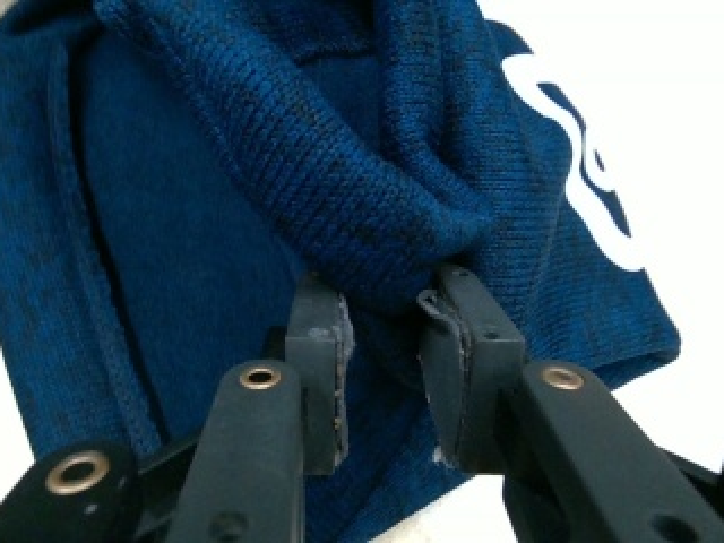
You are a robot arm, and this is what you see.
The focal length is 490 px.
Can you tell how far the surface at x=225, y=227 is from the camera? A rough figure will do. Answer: ~17 cm
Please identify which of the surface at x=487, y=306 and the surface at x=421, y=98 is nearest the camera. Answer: the surface at x=487, y=306
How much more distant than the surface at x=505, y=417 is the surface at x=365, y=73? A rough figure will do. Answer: ~9 cm
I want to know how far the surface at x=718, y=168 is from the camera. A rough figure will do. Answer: ~20 cm
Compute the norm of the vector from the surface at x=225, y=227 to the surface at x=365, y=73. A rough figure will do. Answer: ~7 cm
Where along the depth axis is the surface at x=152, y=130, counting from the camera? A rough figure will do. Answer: ~18 cm
